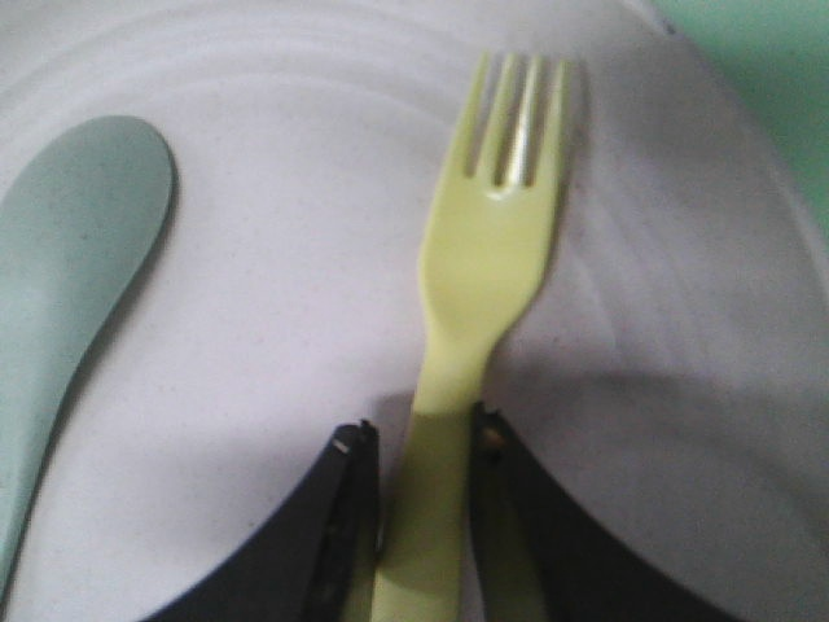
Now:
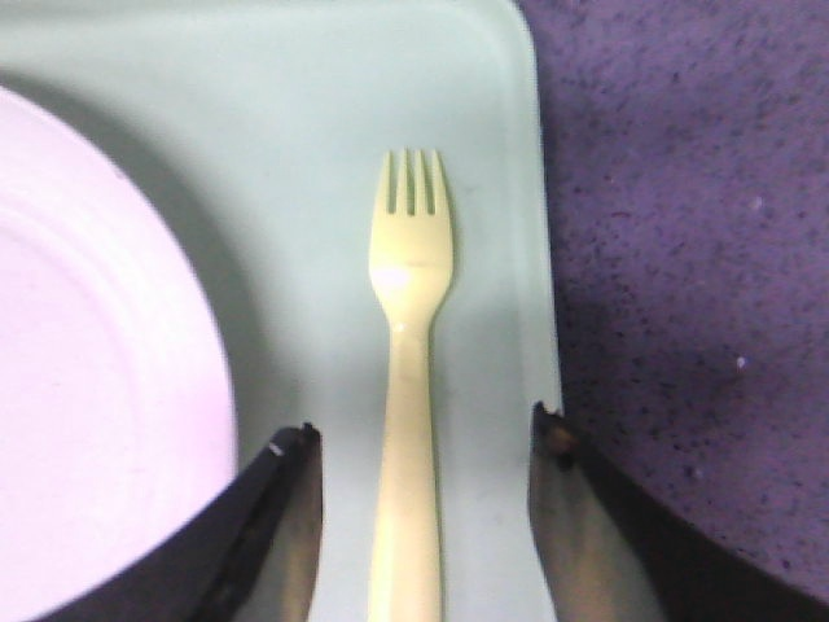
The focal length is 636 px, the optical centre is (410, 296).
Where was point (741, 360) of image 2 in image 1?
out of view
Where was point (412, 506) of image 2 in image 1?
out of view
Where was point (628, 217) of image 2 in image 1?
out of view
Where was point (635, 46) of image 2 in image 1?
out of view
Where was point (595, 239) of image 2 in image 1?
out of view
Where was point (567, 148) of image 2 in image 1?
out of view
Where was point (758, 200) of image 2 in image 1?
out of view
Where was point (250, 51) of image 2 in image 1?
out of view
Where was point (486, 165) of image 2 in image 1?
out of view
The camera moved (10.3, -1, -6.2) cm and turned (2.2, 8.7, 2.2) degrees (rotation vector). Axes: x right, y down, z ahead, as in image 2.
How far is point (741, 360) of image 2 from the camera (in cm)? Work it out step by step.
Match in image 1: out of view, so can't triangulate
Depth by eye ≈ 19.9 cm
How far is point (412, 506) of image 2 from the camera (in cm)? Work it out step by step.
Match in image 1: out of view, so can't triangulate
Depth by eye ≈ 19.0 cm
